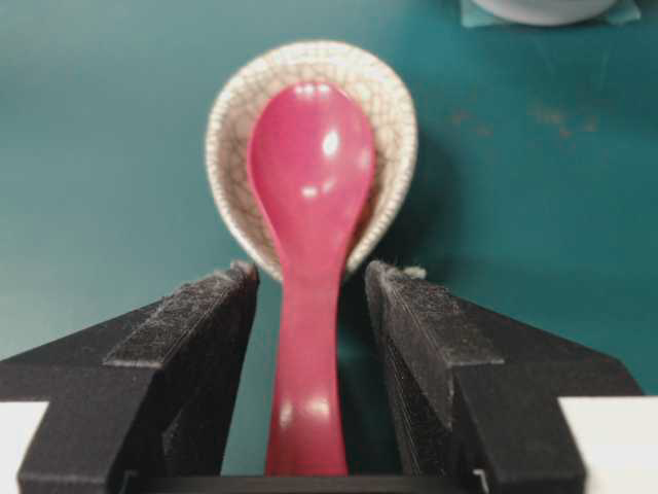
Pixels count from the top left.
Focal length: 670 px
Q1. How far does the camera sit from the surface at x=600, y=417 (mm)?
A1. approx. 81 millimeters

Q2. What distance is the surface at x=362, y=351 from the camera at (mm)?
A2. approx. 186 millimeters

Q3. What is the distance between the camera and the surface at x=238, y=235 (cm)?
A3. approx. 17.9 centimeters

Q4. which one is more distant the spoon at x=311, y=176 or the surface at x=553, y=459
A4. the spoon at x=311, y=176

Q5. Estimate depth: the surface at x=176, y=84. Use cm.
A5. approx. 25.0 centimeters

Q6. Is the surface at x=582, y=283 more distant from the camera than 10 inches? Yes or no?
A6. no

